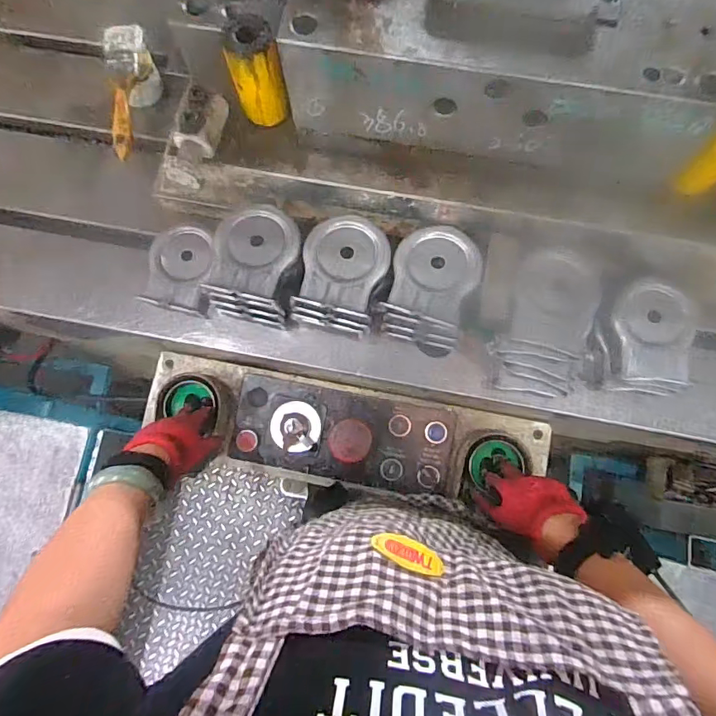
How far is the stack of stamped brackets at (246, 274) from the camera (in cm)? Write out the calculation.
Edges: (266, 206), (241, 318)
Real span across the line of sight ≈ 14.3 cm
Span in the image = √((266 − 241)² + (318 − 206)²) = 115 px
Focal length ≈ 490 px
Depth = focal length × real span / span in the image = 490 × 14.3 / 115 = 60.9 cm
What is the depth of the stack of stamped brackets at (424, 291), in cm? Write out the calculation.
Edges: (453, 227), (408, 342)
Real span across the line of sight ≈ 15.2 cm
Span in the image = √((453 − 408)² + (342 − 227)²) = 123 px
Depth = focal length × real span / span in the image = 490 × 15.2 / 123 = 60.6 cm
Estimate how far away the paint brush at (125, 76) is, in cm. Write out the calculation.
Edges: (110, 26), (124, 160)
Real span across the line of sight ≈ 18.8 cm
Span in the image = √((124 − 110)² + (160 − 26)²) = 135 px
Depth = focal length × real span / span in the image = 490 × 18.8 / 135 = 68.2 cm
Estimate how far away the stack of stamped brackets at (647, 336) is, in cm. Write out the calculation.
Edges: (654, 279), (654, 395)
Real span across the line of sight ≈ 14.4 cm
Span in the image = 395 − 279 = 116 px
Depth = focal length × real span / span in the image = 490 × 14.4 / 116 = 60.8 cm
